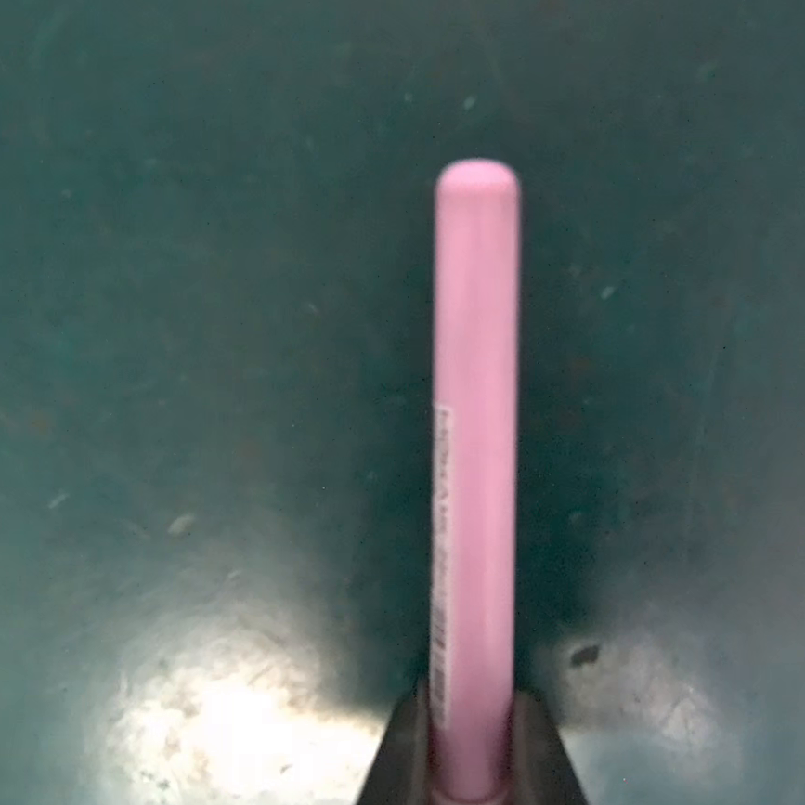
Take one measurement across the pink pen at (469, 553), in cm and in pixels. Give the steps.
Physical size: about 1.0 cm
Edge pixels: (433, 553), (513, 553)
Size in the image = 513 - 433 = 80 px
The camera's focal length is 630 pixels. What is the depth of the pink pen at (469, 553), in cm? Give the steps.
Distance = focal length * physical size / size in the image = 630 * 1.0 / 80 = 7.9 cm
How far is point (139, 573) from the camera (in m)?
0.092
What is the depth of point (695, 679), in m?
0.097
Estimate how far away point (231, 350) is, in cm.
8.7
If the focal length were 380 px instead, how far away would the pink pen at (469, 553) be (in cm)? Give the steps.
Distance = focal length * physical size / size in the image = 380 * 1.0 / 80 = 4.8 cm
